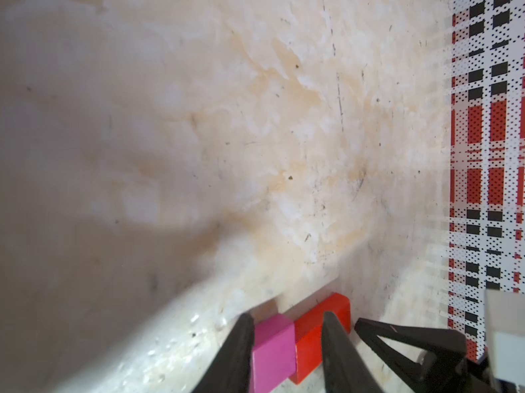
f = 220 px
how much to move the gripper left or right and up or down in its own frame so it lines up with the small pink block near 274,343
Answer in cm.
0.6 cm to the left and 3.6 cm down.

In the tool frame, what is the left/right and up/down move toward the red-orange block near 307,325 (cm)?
1.6 cm to the right and 5.2 cm down.

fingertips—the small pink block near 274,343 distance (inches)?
Approx. 1.5 in.

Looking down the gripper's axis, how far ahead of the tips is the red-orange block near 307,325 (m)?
Approx. 0.036 m.

